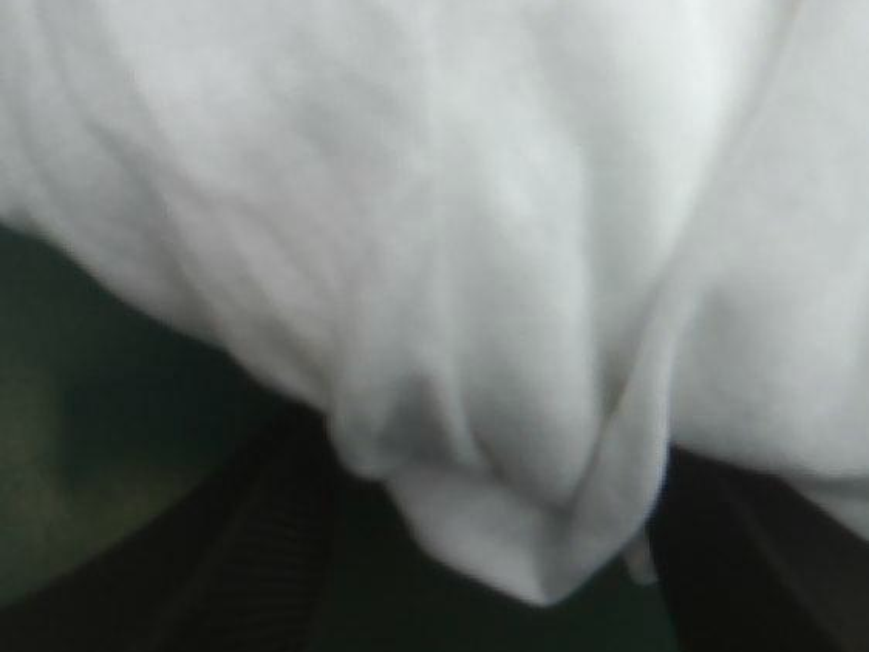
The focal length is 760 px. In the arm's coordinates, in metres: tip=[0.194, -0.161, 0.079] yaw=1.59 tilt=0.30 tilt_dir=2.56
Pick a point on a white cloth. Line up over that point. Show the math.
White cloth: pixel (495, 201)
Where the gripper would land: (498, 454)
Gap right in the picture ≈ -0.005 m
Gap up in the picture ≈ 0.041 m
Picture right, in the arm's axes = (cos(yaw), sin(yaw)) = (cos(1.59), sin(1.59)) = (-0.019, 1.000)
Picture up, in the arm's axes = (-sin(yaw), cos(yaw)) = (-1.000, -0.019)
Move = gap right × picture right + gap up × picture up = -0.005 × (-0.019, 1.000) + 0.041 × (-1.000, -0.019) = (-0.041, -0.006) m
New position = tip + move = (0.194, -0.161) + (-0.041, -0.006) = (0.153, -0.167) m
Length of the move = √((-0.041)² + (-0.006)²) = 0.041 m
Lined up before moving (within 0.02 m)? 0.041 ≥ 0.02, so no
